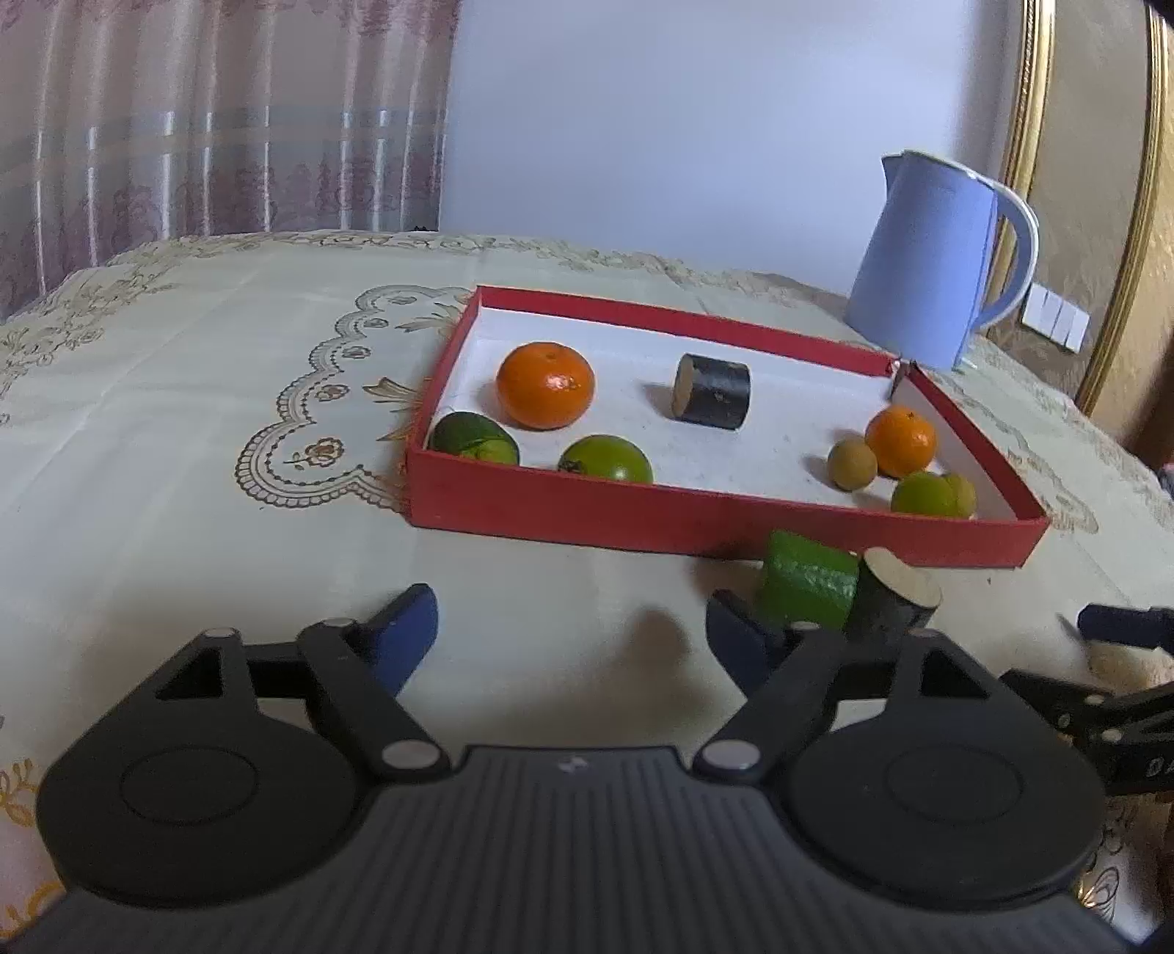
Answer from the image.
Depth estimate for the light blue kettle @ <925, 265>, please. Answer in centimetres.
The light blue kettle @ <925, 265> has a depth from the camera of 46.2 cm.

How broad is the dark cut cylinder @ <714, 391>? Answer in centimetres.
The width across the dark cut cylinder @ <714, 391> works out to 4.1 cm.

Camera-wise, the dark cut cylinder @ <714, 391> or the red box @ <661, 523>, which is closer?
Between the dark cut cylinder @ <714, 391> and the red box @ <661, 523>, the one that comes first in depth is the red box.

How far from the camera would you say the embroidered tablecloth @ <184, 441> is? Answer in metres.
From the lens, the embroidered tablecloth @ <184, 441> is about 0.207 m away.

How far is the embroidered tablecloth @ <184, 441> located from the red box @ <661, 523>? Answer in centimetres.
The 3D distance between the embroidered tablecloth @ <184, 441> and the red box @ <661, 523> comes to 21.4 cm.

